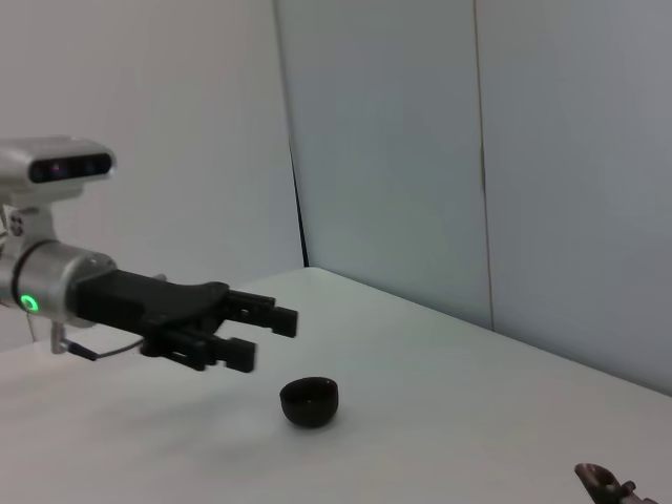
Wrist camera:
camera-to-teacup at pixel column 310, row 401 distance: 0.55 m
range to the point at column 315, row 159: 0.94 m
the point at column 628, row 222 camera depth: 0.55 m
camera depth of the point at column 91, row 95: 0.81 m
farther-by the point at column 448, row 127 vs the point at column 576, row 95: 0.14 m
the point at column 229, row 384 distance from lens: 0.65 m
